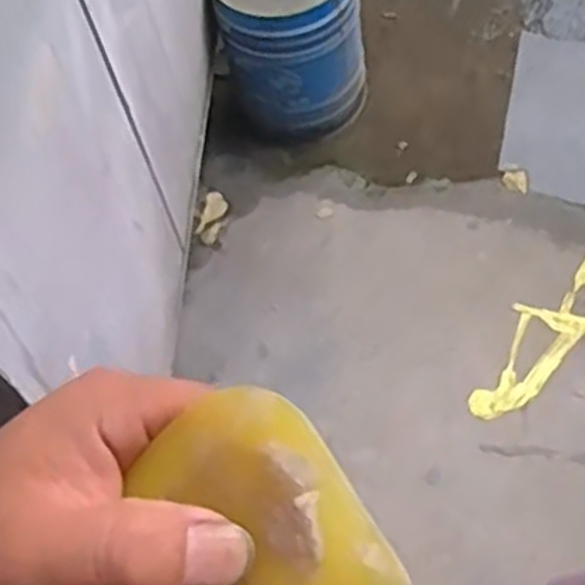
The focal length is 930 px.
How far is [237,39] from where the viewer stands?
5.395ft

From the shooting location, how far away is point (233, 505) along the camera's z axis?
9.34 inches

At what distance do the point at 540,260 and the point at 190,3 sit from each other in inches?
29.72

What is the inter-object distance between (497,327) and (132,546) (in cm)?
137.9

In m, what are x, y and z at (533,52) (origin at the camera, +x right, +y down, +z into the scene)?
(0.503, -0.500, 1.887)

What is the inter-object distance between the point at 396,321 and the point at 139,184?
1.766 feet

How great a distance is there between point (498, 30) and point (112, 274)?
118.2cm

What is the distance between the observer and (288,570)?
0.753ft

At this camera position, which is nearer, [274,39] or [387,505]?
[387,505]

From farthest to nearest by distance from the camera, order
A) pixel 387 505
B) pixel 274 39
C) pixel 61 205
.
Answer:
pixel 274 39 > pixel 387 505 > pixel 61 205

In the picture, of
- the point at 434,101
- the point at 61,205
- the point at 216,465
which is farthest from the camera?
the point at 434,101

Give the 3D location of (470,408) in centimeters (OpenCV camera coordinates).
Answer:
(27.5, 17.9, 143.3)

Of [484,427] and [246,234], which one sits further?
[246,234]

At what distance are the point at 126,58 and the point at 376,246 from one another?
0.656 m

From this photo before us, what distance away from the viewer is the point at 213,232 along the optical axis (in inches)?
69.68

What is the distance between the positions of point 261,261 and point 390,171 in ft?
1.120

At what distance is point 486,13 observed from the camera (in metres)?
1.969

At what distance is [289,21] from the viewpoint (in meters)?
1.595

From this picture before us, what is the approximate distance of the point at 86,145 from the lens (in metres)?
1.042

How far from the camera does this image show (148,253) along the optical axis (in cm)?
127.3

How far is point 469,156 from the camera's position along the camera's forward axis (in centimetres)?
180.5

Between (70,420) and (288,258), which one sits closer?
(70,420)

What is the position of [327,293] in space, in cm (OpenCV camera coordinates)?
(6.2, 0.2, 162.3)
